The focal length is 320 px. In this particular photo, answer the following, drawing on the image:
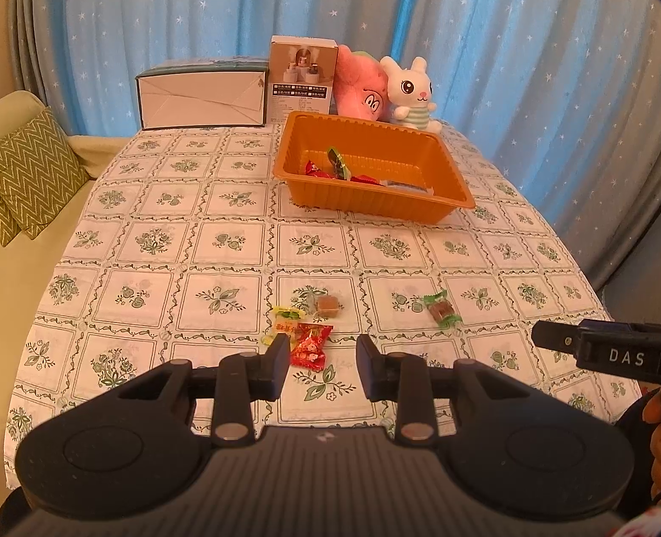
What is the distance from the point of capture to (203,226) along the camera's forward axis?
15.15 inches

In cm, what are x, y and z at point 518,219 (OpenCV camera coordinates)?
(34.8, -8.9, 51.0)

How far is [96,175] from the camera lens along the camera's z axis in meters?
0.957

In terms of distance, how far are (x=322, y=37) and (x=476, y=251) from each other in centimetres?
73.0

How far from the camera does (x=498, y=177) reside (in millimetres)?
604

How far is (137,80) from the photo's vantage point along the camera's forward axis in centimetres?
46.8

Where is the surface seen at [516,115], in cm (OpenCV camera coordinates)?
(60.1, -48.6, 80.2)

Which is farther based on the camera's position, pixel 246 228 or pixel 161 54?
pixel 161 54

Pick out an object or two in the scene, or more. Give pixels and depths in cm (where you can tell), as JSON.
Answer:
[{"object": "yellow candy", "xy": [286, 319], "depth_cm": 30.0}, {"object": "white box", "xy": [201, 99], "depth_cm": 53.6}, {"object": "green zigzag cushion", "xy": [30, 173]}, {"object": "green-wrapped candy", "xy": [442, 311], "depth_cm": 33.0}, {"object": "pink plush", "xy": [360, 93], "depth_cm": 60.2}, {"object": "red packet", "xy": [310, 347], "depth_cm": 27.7}]

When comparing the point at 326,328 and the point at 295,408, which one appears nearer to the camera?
the point at 295,408

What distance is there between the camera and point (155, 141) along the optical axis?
1.705 feet

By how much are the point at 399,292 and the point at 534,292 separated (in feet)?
0.716

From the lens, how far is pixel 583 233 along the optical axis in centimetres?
98.7

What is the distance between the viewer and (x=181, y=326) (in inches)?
11.31

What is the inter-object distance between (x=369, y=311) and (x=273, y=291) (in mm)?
105

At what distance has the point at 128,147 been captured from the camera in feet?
1.644

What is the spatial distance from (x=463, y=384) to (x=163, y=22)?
3.755 ft

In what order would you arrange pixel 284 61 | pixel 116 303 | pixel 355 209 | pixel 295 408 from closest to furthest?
pixel 295 408 → pixel 116 303 → pixel 355 209 → pixel 284 61
